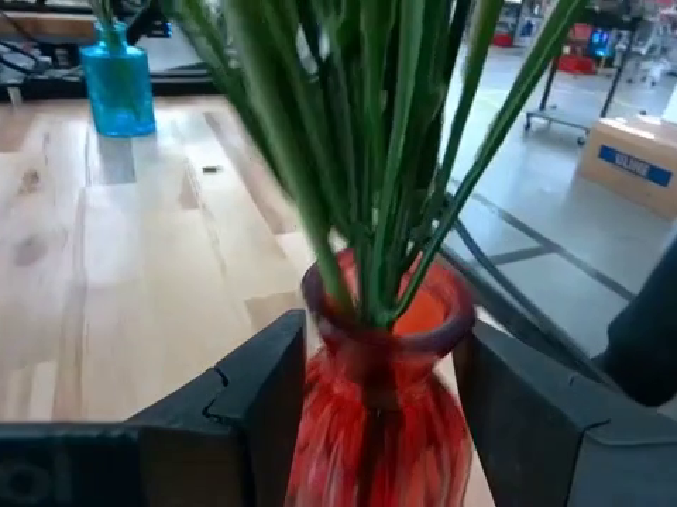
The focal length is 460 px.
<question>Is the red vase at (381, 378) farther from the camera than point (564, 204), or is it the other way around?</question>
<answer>Point (564, 204)</answer>
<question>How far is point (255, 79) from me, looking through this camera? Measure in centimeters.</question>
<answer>6.9cm</answer>
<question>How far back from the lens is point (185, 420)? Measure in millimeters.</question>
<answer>58mm</answer>
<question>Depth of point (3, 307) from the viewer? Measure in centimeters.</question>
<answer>24.1cm</answer>
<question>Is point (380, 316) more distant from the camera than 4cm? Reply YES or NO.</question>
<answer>YES</answer>
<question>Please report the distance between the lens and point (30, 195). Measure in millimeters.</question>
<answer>360mm</answer>
